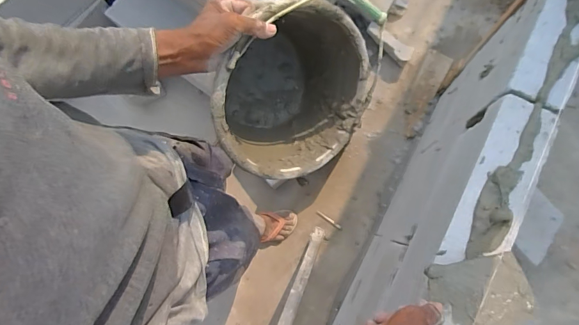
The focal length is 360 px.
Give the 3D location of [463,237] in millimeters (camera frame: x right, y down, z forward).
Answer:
(274, 118, 548)

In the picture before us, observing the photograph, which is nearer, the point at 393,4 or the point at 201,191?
the point at 201,191

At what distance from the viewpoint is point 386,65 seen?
1.455 m

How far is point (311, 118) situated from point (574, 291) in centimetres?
130.8

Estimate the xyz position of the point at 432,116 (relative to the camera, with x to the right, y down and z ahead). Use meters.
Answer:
(0.556, -0.177, 1.354)

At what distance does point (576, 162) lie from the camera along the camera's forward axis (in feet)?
4.402

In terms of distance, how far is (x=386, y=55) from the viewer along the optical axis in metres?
1.462

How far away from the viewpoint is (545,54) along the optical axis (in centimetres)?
58.1

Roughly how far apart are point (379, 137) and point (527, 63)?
2.788ft

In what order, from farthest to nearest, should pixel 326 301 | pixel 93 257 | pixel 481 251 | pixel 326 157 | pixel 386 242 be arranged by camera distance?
pixel 326 301 > pixel 386 242 > pixel 326 157 > pixel 481 251 > pixel 93 257

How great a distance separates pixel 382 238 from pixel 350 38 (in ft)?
2.700

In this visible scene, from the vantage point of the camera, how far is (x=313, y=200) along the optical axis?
143.2cm

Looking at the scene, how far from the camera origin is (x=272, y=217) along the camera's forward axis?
138.7 cm

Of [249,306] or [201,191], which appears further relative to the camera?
[249,306]

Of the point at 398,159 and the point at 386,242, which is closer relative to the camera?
the point at 386,242

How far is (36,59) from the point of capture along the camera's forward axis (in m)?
0.406

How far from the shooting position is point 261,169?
1.976ft

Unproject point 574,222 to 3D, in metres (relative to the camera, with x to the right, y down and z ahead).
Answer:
(1.108, 0.234, 1.313)

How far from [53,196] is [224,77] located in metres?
0.291

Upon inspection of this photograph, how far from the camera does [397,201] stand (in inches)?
49.15

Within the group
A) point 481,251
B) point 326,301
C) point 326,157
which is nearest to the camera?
point 481,251

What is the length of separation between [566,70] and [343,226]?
947 mm

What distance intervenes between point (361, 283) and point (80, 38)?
1029 millimetres
